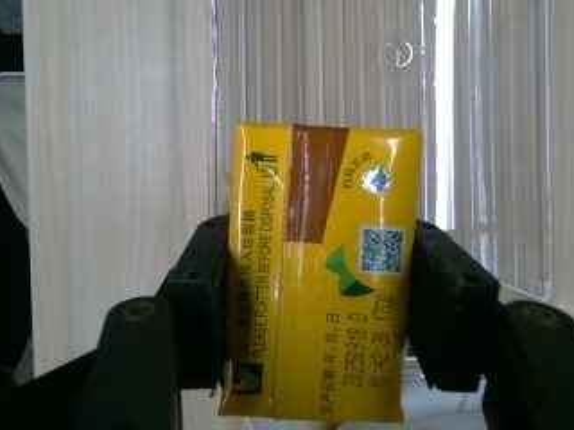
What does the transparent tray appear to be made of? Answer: It appears to be made of clear plastic.
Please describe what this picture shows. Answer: A black two-fingered gripper holds a yellow drink carton with printed text and a QR code above a clear plastic tray on a light wood-grain surface.
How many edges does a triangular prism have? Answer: A triangular prism has nine edges.
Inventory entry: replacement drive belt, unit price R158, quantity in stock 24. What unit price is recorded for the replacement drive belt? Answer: R158
How far is the surface at (x=85, y=235) to the yellow drink carton at (x=321, y=269)? Answer: 16.5 cm
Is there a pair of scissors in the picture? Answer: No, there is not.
is the camera less than 3.8 cm away from the yellow drink carton at (x=321, y=269)
(yes/no) Answer: no
